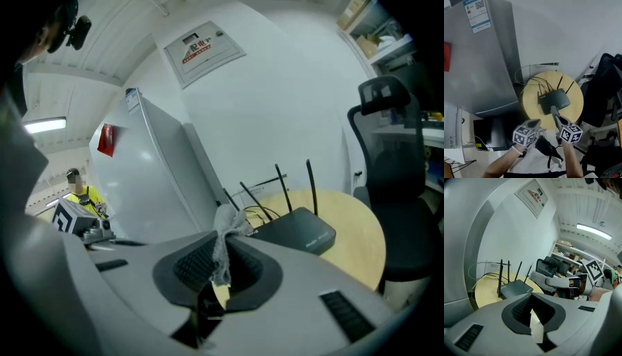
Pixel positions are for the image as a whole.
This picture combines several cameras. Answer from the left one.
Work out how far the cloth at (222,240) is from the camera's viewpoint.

97 mm

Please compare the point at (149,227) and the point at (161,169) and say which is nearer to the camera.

the point at (161,169)

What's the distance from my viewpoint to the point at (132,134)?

356 mm

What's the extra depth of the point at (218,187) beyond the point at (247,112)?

370 mm

